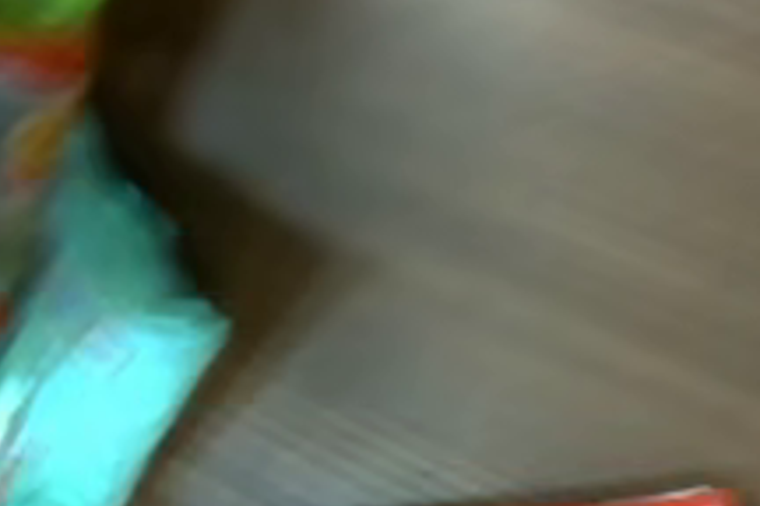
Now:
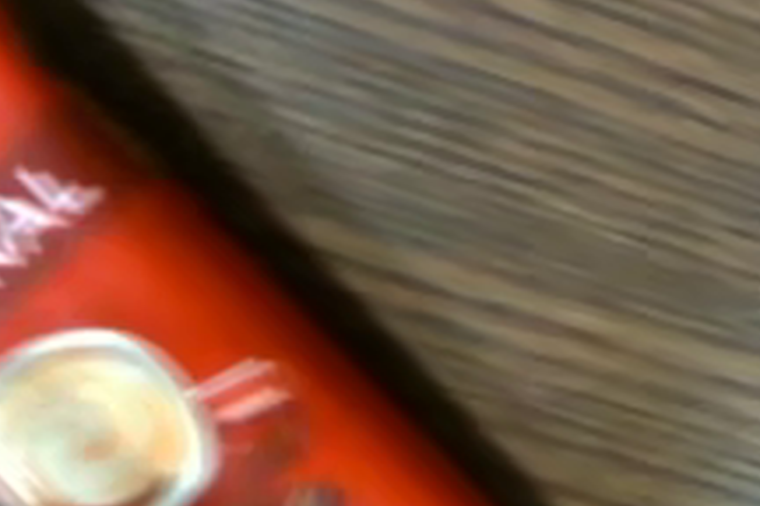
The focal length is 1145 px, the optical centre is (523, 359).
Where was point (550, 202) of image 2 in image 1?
out of view
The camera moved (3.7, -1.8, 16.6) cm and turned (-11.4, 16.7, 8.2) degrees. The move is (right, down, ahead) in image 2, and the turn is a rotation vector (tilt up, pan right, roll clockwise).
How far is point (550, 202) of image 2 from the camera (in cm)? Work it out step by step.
Same point in image 1: out of view, so can't triangulate
Depth by eye ~ 8.3 cm
